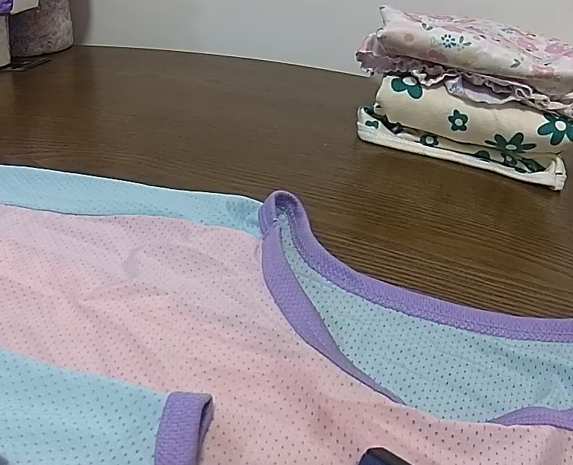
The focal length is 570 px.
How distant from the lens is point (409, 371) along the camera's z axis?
194 millimetres

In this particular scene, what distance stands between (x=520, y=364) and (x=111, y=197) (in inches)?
8.24

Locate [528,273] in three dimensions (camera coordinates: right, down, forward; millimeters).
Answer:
(126, 17, 275)

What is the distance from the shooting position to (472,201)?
13.42 inches

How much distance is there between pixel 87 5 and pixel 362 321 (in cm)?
62.6

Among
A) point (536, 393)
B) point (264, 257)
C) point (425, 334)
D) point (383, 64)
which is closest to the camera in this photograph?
point (536, 393)

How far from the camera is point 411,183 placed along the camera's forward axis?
0.350 m

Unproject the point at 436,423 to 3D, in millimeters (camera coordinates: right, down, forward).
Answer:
(48, 57, 164)

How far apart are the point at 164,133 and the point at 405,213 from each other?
175 millimetres

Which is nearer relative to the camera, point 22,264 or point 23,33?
point 22,264

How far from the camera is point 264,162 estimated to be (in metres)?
0.354

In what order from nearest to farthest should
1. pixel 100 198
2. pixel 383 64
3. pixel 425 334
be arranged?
pixel 425 334 < pixel 100 198 < pixel 383 64

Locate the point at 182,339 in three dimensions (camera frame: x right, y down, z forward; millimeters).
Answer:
(-36, 37, 192)

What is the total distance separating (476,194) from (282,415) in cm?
23.9

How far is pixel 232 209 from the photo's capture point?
0.912ft

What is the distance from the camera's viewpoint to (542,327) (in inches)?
8.69

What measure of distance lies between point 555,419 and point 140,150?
0.930ft

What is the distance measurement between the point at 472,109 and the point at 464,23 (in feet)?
0.234

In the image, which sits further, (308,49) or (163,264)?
(308,49)

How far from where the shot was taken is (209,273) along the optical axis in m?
0.230

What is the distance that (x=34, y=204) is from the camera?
10.73 inches

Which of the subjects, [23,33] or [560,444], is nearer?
[560,444]

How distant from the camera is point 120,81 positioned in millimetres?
501
